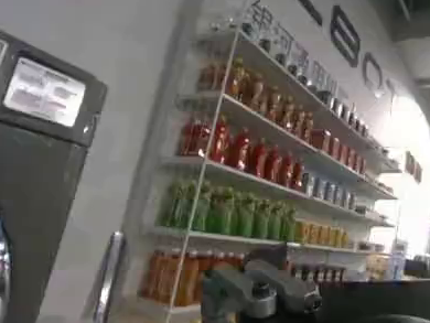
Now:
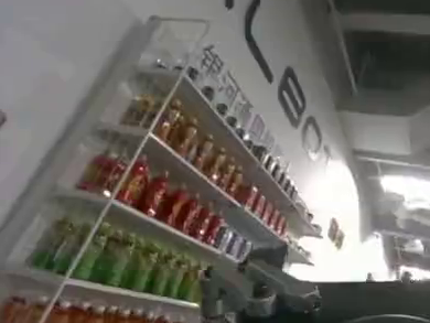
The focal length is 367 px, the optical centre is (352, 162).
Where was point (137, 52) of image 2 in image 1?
[193, 20]
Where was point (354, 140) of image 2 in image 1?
[415, 69]
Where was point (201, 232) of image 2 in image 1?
[287, 180]
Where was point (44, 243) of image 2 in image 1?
[164, 205]
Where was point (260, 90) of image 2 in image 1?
[312, 37]
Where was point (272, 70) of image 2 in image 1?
[320, 11]
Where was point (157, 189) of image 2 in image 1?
[241, 145]
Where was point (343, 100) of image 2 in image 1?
[397, 29]
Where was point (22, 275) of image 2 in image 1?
[156, 232]
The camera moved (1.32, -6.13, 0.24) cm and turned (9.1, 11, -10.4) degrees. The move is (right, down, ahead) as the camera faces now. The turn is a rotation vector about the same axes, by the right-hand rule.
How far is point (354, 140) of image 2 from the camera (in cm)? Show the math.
In image 1: (415, 69)
Lens distortion: small
With the camera's turn undone = (415, 69) rotated by (-9.1, -11, 10.4) degrees = (353, 136)
Shift in y = 136 − 140 = -4 px, too small to triangulate
Depth ≈ 567.6 cm
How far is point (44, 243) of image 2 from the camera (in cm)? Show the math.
In image 1: (164, 205)
Lens distortion: too large to triangulate
Depth ≈ 145.8 cm
